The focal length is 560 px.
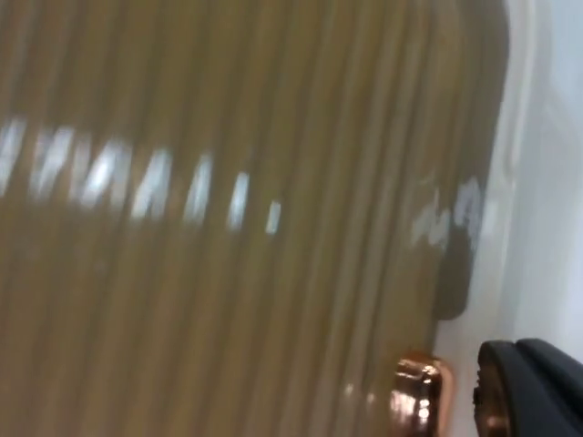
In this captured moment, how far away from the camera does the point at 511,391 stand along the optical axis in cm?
9.5

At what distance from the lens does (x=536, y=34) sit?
0.912 ft

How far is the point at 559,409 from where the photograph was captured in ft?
0.29

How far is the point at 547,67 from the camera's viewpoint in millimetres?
271

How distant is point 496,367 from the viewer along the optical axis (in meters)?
0.11

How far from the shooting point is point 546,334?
9.72 inches

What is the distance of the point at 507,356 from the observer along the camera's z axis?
0.11 m

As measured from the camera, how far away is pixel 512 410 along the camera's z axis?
9.1 cm

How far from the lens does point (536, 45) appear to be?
0.908ft
